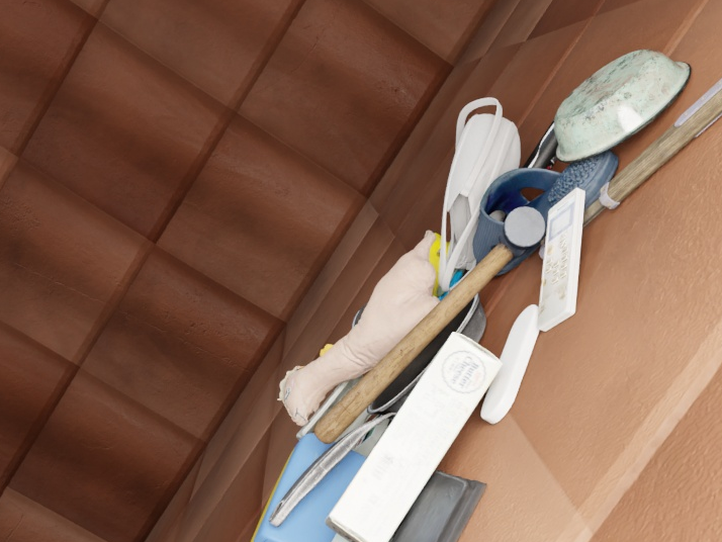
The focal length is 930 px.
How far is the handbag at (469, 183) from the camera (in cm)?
117.0
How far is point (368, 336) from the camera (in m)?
1.12
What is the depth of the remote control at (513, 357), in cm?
88.6
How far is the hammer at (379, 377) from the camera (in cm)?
97.2
